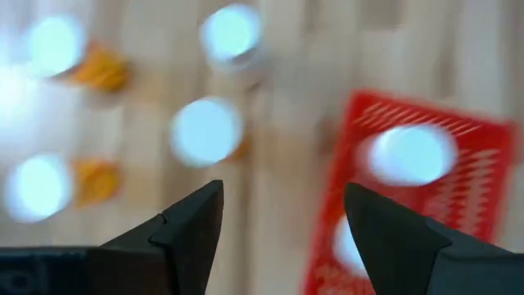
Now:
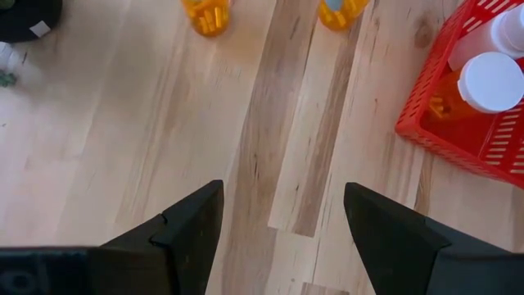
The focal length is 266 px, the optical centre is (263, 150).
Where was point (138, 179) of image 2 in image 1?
out of view
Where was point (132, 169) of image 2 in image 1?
out of view
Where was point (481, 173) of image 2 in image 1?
out of view
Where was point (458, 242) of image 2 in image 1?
on the gripper
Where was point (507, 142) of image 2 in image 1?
hidden
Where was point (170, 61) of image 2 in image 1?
[88, 229]
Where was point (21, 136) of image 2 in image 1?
out of view
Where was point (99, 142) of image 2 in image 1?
out of view
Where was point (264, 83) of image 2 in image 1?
hidden
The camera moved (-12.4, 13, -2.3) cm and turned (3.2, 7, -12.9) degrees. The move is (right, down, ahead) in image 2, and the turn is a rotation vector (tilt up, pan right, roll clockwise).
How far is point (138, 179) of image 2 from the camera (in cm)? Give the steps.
In image 1: out of view, so can't triangulate
Depth ≈ 23.7 cm
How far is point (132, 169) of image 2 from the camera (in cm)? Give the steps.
In image 1: out of view, so can't triangulate
Depth ≈ 23.7 cm
